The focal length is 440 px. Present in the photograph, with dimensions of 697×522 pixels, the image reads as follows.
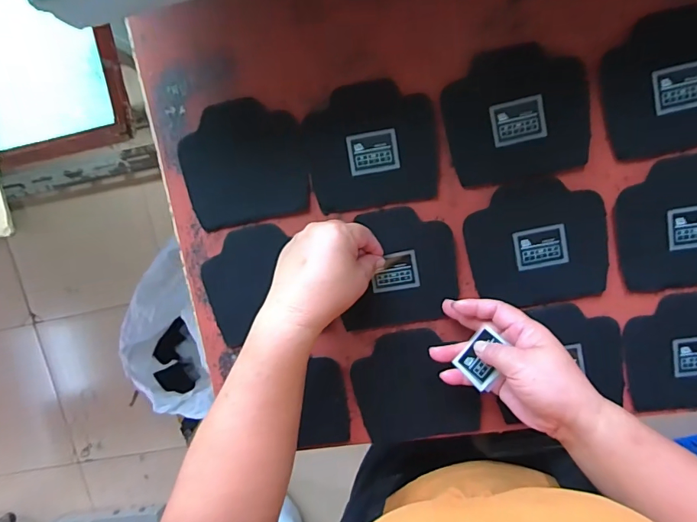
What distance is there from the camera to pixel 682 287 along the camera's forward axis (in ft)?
1.293

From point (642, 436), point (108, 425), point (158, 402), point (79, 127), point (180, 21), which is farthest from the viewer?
point (108, 425)

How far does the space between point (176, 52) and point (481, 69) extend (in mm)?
303

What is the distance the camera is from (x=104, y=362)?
5.187 ft

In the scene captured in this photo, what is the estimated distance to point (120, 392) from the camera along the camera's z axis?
159.5cm

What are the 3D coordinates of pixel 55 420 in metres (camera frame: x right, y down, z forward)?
(-1.104, 0.613, 1.717)

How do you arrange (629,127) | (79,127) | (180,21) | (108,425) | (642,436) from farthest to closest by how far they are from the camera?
(108,425) > (79,127) > (180,21) > (629,127) > (642,436)

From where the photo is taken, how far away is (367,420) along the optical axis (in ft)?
1.525

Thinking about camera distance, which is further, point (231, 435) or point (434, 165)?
point (434, 165)

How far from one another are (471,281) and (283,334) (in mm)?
198

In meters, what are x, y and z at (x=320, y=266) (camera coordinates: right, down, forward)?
(-0.021, 0.006, 0.358)

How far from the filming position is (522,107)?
1.332 ft

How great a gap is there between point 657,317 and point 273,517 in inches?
15.97

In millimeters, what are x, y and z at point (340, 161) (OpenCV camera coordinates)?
(-6, -98, 442)

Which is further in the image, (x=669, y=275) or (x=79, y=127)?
(x=79, y=127)

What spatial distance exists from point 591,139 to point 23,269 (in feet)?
5.572

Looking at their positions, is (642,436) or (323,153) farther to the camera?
(323,153)

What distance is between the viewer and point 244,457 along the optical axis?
345 millimetres

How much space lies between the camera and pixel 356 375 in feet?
1.519

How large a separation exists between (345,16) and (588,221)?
303 millimetres

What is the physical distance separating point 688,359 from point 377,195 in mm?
346

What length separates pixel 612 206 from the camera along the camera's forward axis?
0.397 m

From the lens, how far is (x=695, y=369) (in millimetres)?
394
